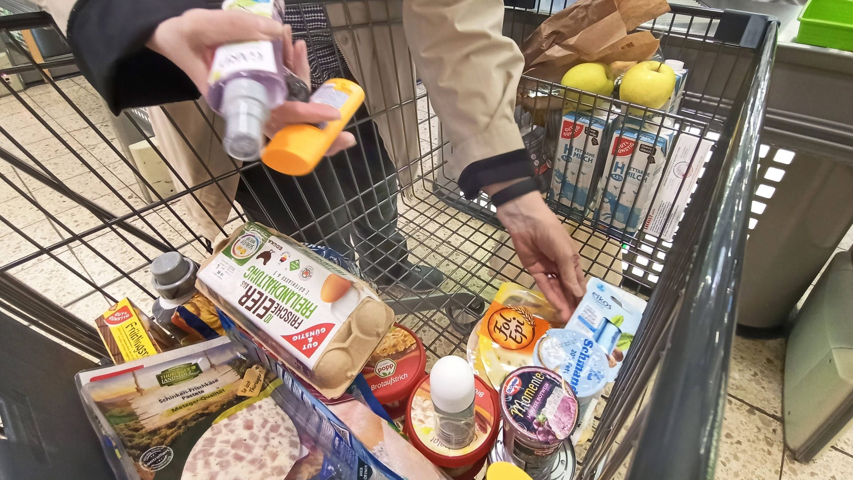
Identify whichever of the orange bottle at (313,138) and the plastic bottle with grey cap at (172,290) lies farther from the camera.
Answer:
The plastic bottle with grey cap.
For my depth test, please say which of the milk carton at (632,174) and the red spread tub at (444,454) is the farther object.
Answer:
The milk carton.
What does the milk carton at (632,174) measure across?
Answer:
8.2 cm.
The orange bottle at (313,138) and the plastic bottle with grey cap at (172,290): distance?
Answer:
30.0 cm.
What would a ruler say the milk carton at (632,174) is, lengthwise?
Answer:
16.9 cm.
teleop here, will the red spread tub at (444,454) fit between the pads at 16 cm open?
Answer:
Yes.
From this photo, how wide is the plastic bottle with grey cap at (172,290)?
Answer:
5.3 cm.
